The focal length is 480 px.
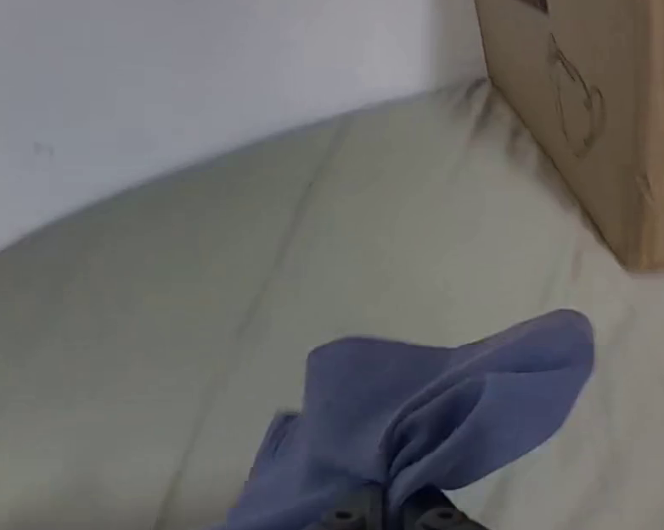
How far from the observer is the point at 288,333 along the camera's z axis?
0.465 meters

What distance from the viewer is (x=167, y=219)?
0.786 meters

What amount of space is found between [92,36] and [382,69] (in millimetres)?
575

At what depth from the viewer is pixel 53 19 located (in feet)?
2.586

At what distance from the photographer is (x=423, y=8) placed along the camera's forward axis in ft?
2.585

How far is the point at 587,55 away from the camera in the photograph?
37.0 cm

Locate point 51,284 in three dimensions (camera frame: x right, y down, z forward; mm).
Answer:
(-498, 28, 768)

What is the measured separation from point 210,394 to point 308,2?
2.274 ft

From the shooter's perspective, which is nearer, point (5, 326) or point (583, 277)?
point (583, 277)

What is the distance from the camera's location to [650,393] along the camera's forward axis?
28.8cm

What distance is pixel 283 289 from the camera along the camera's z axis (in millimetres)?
523

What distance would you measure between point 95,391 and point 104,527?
18.1 centimetres

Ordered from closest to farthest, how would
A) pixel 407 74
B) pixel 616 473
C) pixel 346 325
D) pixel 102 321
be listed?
1. pixel 616 473
2. pixel 346 325
3. pixel 102 321
4. pixel 407 74

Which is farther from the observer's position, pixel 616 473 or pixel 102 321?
pixel 102 321

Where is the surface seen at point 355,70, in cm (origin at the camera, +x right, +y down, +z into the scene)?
(3.8, -36.7, 86.6)

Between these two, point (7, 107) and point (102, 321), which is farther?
point (7, 107)

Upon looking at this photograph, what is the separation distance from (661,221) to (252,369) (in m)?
0.395

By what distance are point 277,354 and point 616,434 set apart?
300 mm

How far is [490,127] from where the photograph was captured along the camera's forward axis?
676mm

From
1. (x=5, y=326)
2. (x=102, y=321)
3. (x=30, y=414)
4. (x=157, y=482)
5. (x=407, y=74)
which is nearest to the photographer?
(x=157, y=482)

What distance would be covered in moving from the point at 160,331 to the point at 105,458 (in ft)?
0.554

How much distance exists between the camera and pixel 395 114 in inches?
32.28

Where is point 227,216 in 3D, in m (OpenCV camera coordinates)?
(-0.155, -0.072, 0.708)
